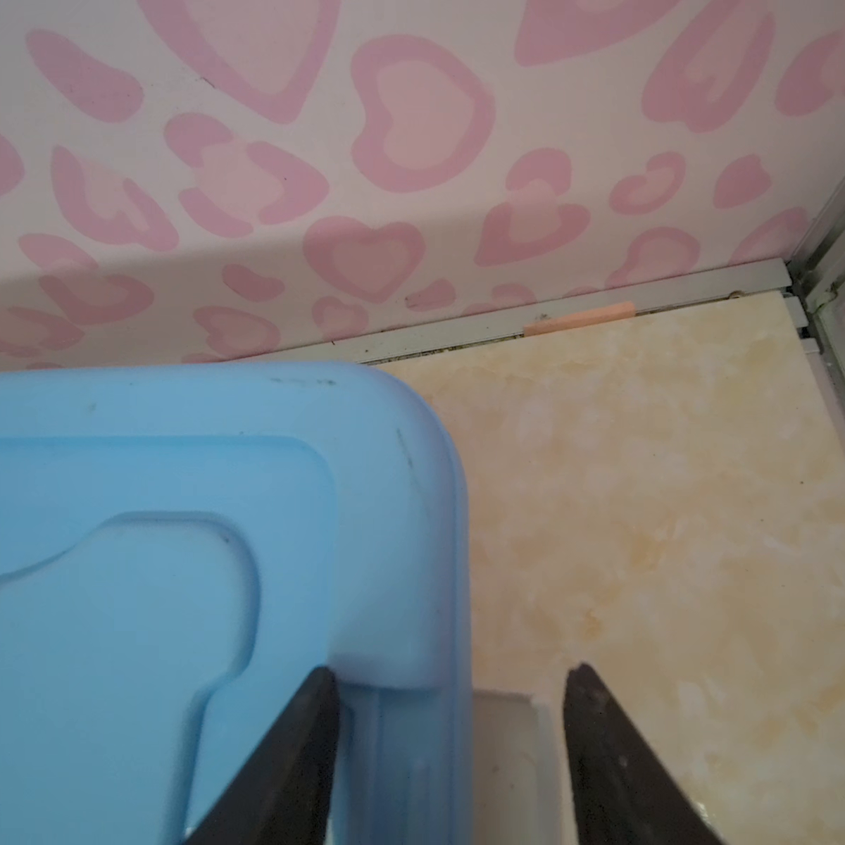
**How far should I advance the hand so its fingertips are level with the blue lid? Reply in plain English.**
The forward distance from the fingertips along the gripper's pointing direction to the blue lid is 3.1 cm.

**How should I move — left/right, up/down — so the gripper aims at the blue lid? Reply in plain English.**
To face the blue lid head-on, the hand should translate 9.2 cm left and 0.6 cm up.

